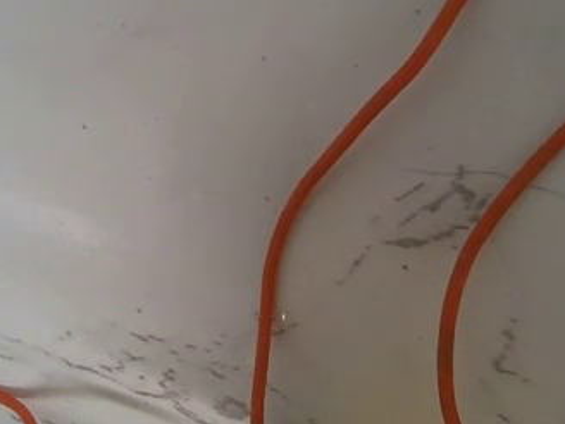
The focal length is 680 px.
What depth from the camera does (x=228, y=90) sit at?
8.7cm

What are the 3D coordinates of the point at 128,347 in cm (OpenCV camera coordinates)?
(-2.4, 2.1, 10.7)

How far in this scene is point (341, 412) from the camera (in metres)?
0.095

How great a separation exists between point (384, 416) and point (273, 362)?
0.056 feet

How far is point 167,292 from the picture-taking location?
101 mm

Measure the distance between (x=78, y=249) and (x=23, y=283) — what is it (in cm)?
1.5

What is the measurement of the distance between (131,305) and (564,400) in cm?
6.2

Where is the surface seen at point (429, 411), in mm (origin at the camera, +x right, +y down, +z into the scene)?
(19, 26, 90)

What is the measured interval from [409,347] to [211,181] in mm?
34

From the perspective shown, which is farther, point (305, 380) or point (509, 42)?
point (305, 380)

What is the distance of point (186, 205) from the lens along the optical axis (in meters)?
0.095

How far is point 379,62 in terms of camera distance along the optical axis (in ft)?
0.258

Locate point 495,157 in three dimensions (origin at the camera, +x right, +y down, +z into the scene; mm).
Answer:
(24, -6, 77)

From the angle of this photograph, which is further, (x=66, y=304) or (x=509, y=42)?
(x=66, y=304)

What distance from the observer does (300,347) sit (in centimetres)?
9.5

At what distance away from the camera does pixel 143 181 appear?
0.315 feet

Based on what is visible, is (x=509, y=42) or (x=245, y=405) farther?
(x=245, y=405)

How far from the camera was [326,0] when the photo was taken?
0.079 meters

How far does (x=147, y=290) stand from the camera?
102mm
